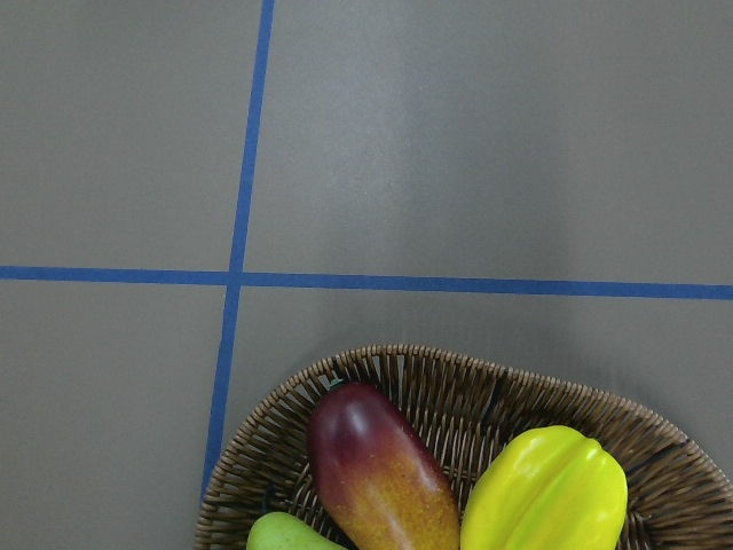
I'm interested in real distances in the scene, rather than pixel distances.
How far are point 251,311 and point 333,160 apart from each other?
0.423 feet

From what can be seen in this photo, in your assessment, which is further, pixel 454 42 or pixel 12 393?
pixel 454 42

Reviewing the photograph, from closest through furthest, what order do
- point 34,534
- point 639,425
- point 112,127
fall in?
point 639,425, point 34,534, point 112,127

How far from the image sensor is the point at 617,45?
41.5 centimetres

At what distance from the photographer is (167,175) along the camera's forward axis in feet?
1.34

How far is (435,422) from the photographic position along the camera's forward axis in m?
0.34

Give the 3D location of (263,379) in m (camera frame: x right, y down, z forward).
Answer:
(-0.071, 0.073, 0.363)

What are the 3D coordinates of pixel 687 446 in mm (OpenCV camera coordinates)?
(179, 97, 294)

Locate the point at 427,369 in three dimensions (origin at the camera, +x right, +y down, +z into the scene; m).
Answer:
(0.038, 0.059, 0.325)

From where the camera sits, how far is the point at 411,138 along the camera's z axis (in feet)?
1.33

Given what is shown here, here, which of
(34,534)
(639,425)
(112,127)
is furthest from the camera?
(112,127)

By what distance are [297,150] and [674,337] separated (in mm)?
299

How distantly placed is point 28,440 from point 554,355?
0.36 m

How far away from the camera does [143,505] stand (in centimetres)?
34.6

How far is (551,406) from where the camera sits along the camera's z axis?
0.32 metres

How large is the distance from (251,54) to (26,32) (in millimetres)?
200

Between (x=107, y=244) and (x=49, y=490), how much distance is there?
173mm

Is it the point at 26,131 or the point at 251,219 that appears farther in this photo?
the point at 26,131

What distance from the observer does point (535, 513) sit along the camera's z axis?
273mm

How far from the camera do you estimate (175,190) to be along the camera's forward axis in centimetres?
40.3

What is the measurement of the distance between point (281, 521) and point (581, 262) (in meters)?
0.26

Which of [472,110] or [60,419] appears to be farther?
[472,110]

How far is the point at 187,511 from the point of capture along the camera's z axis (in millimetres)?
344
